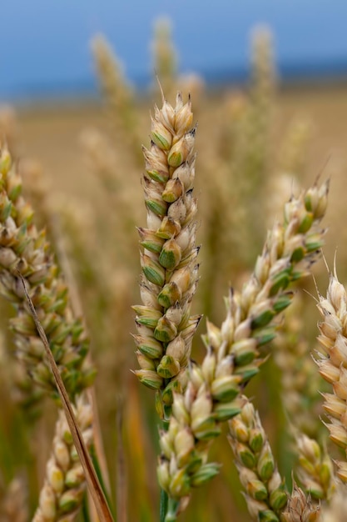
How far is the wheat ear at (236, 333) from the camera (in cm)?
21.7
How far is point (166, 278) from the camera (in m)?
0.230
